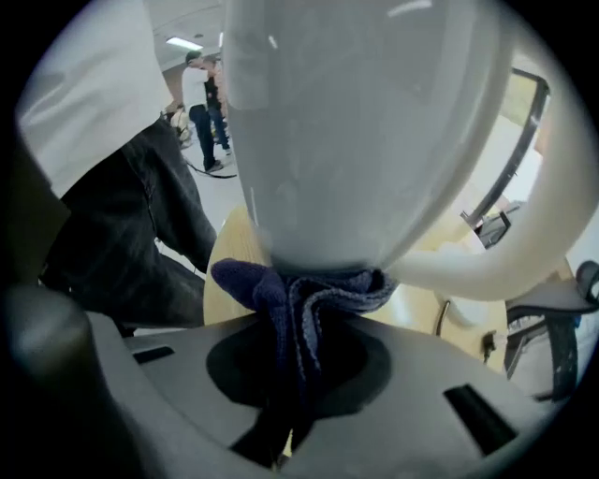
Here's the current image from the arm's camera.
pixel column 236, row 281 z-depth: 9.8 centimeters.
farther of pixel column 211, row 190 and the bunched cloth at pixel column 299, row 299: Pixel column 211, row 190.
nearer of pixel column 309, row 301 and pixel column 216, row 335: Pixel column 216, row 335.
pixel column 243, row 326 depth: 6.5 centimeters.
farther of pixel column 227, row 269 and pixel column 408, row 309: Pixel column 408, row 309.
Euclidean distance the bunched cloth at pixel column 299, row 299 to pixel column 309, row 301: 0.7 centimeters.
